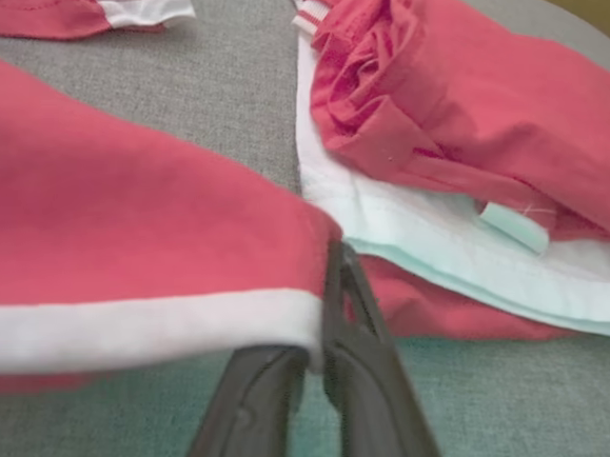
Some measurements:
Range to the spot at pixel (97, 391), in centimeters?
12.0
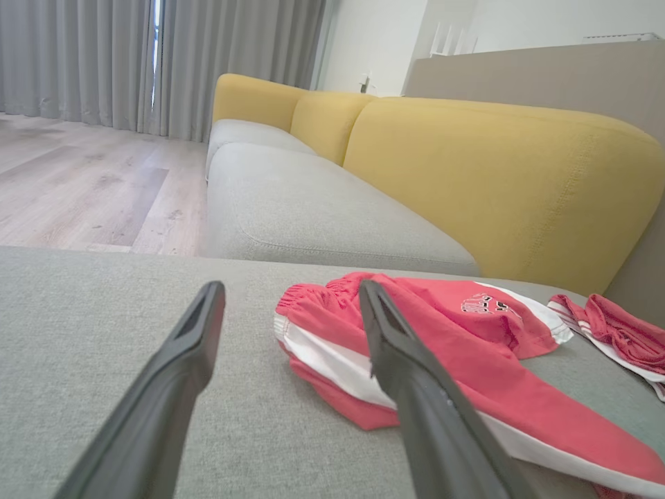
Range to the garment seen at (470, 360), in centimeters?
25.2
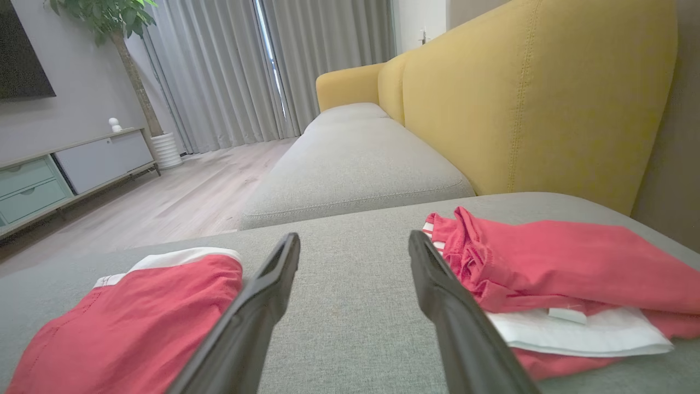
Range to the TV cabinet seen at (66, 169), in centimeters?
177.2
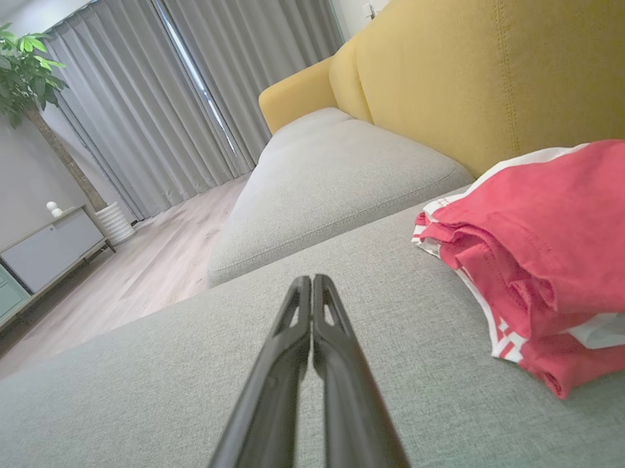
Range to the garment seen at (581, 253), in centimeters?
15.0
